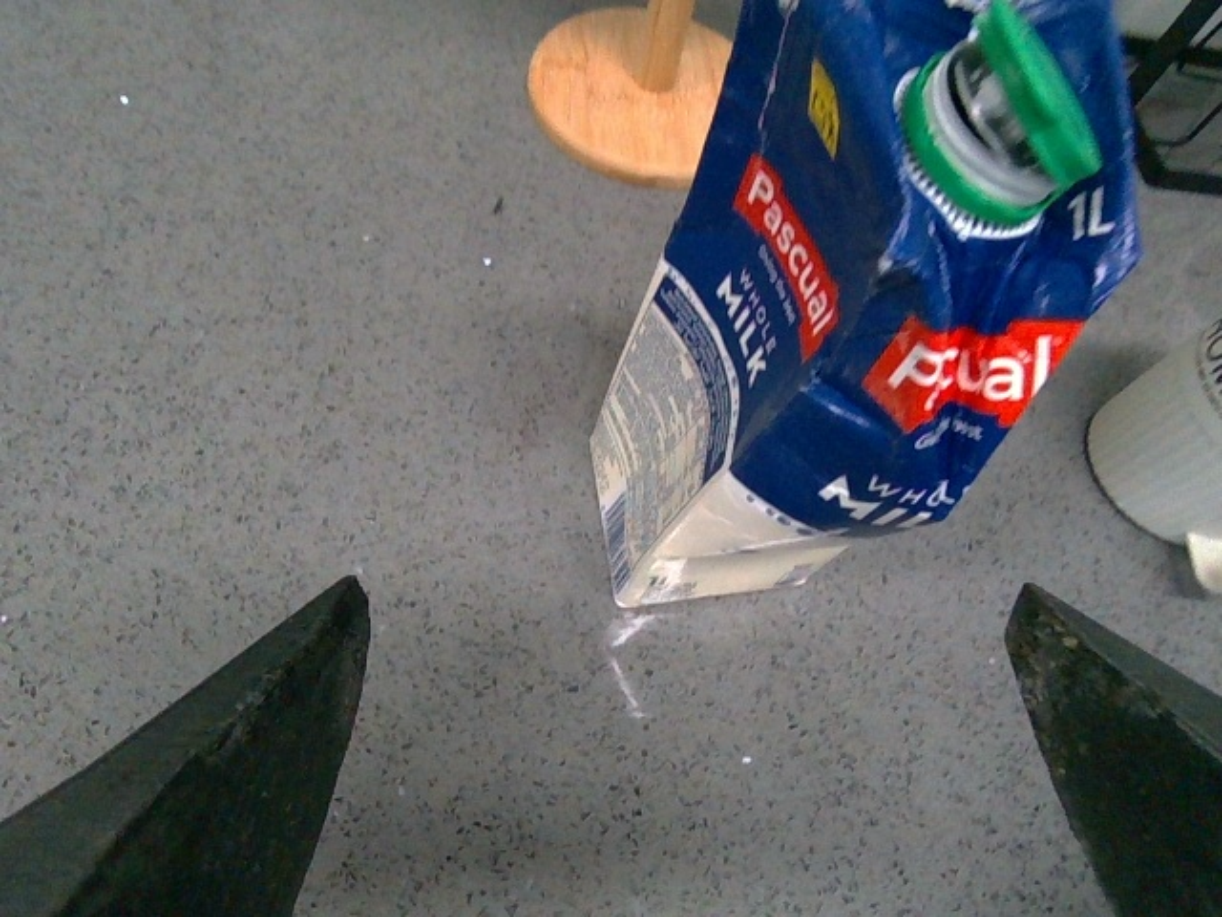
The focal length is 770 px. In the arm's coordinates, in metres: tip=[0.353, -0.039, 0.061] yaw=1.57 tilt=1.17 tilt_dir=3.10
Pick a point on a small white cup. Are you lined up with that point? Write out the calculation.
Small white cup: at (1156, 438)
Where the gripper would land if lowered straight down: (578, 853)
Gap right in the picture ≈ 0.220 m
Gap up in the picture ≈ 0.147 m
Picture right, in the arm's axes = (cos(yaw), sin(yaw)) = (cos(1.57), sin(1.57)) = (0.001, 1.000)
Picture up, in the arm's axes = (-sin(yaw), cos(yaw)) = (-1.000, 0.001)
Move = gap right × picture right + gap up × picture up = 0.220 × (0.001, 1.000) + 0.147 × (-1.000, 0.001) = (-0.147, 0.220) m
Goal = tip + move = (0.353, -0.039) + (-0.147, 0.220) = (0.206, 0.181) m
Length of the move = √((-0.147)² + 0.220²) = 0.265 m
Lined up (within 0.02 m)? 0.265 ≥ 0.02, so no
